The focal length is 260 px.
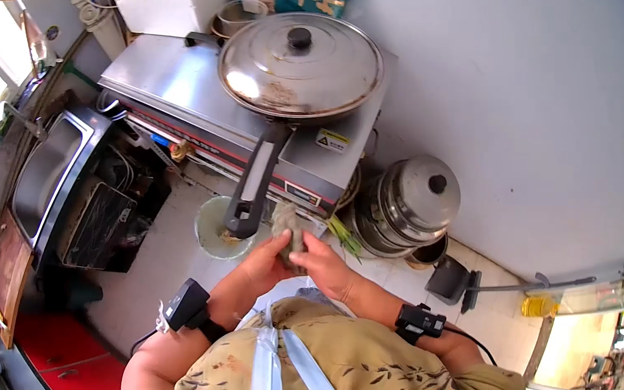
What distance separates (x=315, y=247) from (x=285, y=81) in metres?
0.26

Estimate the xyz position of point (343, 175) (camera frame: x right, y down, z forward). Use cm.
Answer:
(5.5, -3.4, 44.8)

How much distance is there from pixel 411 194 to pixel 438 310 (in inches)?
39.91

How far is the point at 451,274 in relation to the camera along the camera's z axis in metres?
1.35

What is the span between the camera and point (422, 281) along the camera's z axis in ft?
4.43

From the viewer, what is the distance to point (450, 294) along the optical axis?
129.7 cm

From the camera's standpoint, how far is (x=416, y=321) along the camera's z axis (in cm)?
28.2

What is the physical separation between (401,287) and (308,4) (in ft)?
4.59

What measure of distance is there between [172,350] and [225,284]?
0.396 feet

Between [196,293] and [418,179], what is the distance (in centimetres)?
65.8

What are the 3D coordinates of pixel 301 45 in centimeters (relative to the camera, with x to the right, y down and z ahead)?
(-1.4, -25.3, 37.8)

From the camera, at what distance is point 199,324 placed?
0.903 ft

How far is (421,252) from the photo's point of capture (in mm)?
1299

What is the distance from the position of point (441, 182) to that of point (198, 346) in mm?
718

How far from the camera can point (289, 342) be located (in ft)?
0.81

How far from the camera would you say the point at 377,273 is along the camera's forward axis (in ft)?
4.23

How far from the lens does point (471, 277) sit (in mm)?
1284

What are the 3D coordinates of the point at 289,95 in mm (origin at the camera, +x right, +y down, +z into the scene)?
(-32, -149, 360)
